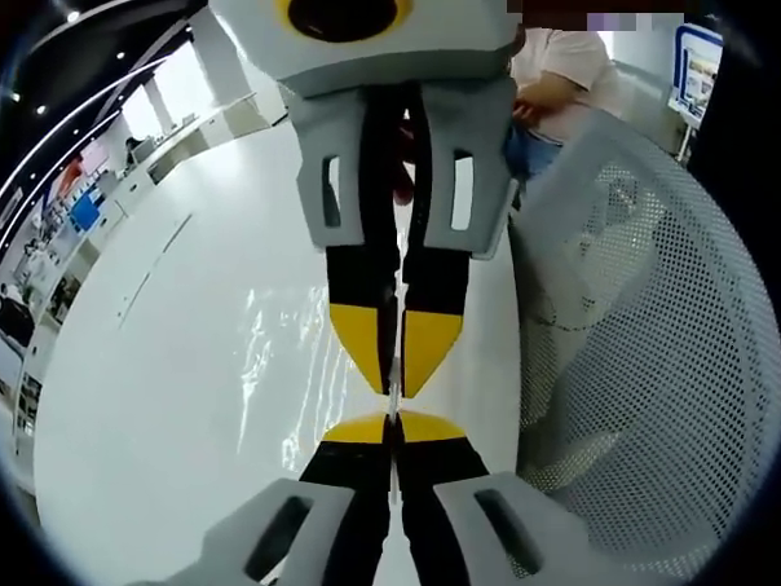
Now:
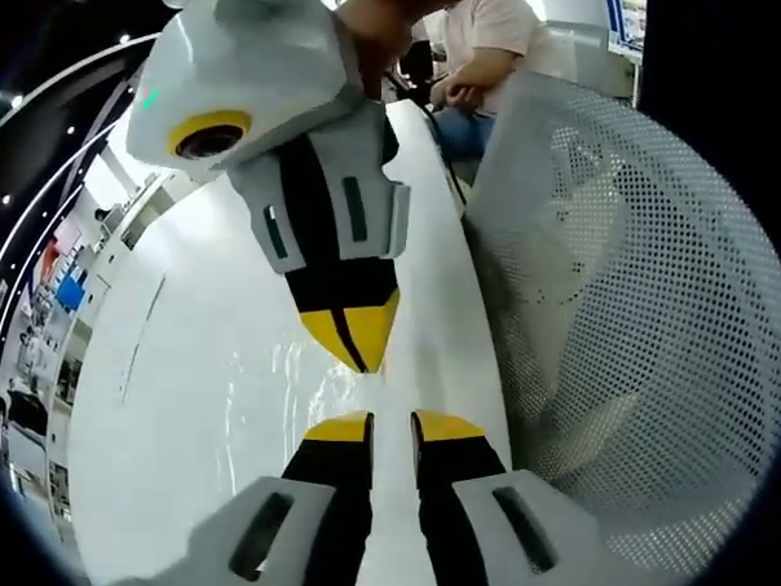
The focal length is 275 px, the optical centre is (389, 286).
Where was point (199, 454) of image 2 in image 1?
[189, 403]
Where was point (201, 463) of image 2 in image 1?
[189, 413]
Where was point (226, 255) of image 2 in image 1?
[259, 209]
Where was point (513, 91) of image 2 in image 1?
[585, 124]
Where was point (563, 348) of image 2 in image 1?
[582, 372]
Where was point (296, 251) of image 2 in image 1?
moved
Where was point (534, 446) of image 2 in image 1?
[534, 460]
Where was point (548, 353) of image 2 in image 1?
[567, 374]
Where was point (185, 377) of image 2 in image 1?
[191, 321]
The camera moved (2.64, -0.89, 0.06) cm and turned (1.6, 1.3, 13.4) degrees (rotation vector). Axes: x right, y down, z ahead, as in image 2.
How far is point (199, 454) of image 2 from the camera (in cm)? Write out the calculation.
In image 1: (189, 403)
Lens distortion: too large to triangulate
Estimated depth: about 19.6 cm
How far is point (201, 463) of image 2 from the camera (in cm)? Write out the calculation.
In image 1: (189, 413)
Lens distortion: too large to triangulate
Estimated depth: about 18.9 cm
